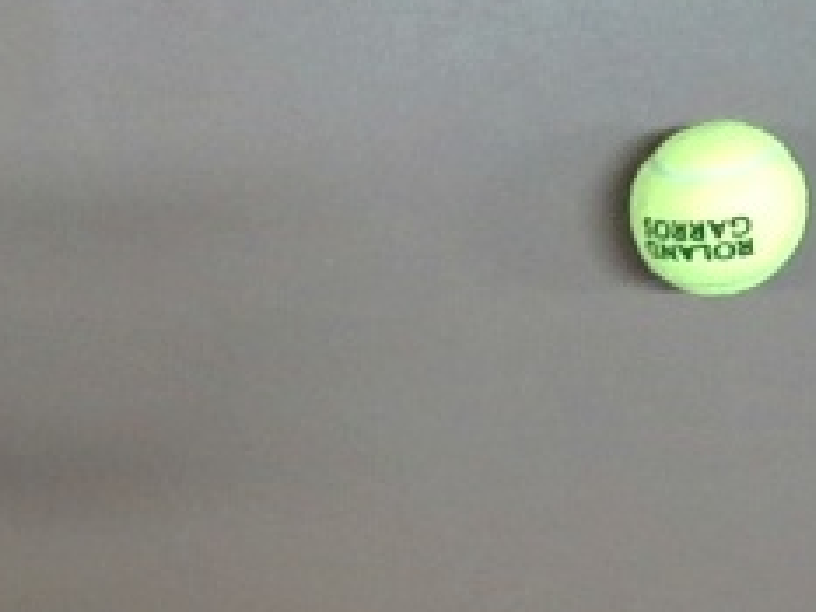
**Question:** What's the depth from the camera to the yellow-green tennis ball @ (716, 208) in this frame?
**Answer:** 52.0 centimetres

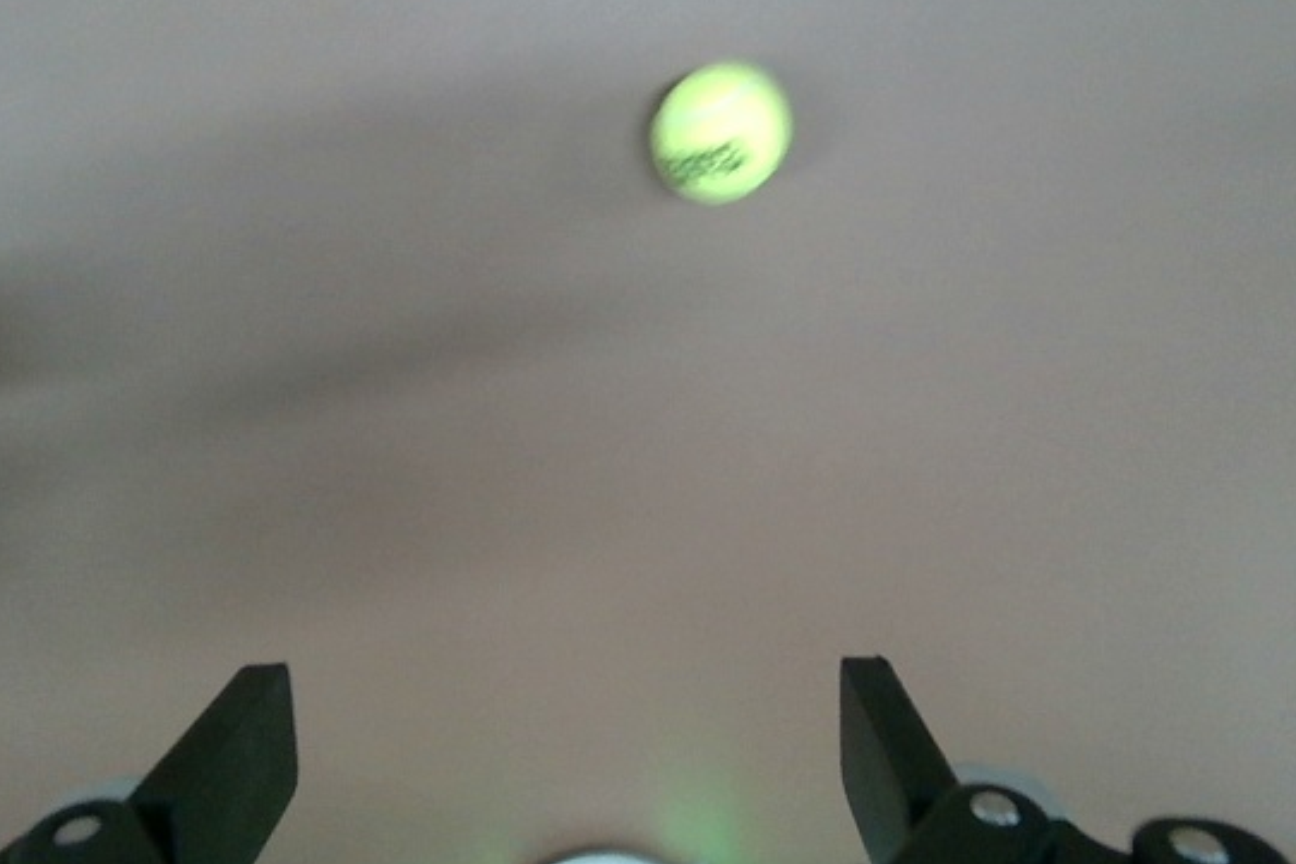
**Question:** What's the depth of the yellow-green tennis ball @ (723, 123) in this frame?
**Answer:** 47.0 centimetres

